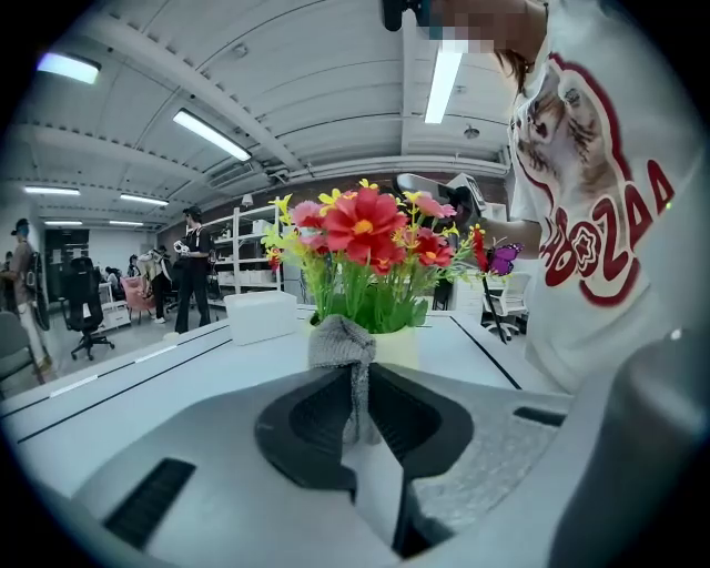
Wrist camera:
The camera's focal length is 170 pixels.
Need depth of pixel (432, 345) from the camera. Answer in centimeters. ~25 cm
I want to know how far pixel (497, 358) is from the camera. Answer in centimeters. ~19 cm
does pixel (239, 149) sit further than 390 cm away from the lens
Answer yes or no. no
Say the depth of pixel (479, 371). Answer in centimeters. ~17 cm
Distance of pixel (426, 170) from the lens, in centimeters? ~248 cm
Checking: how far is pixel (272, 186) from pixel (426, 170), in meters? ~3.03 m
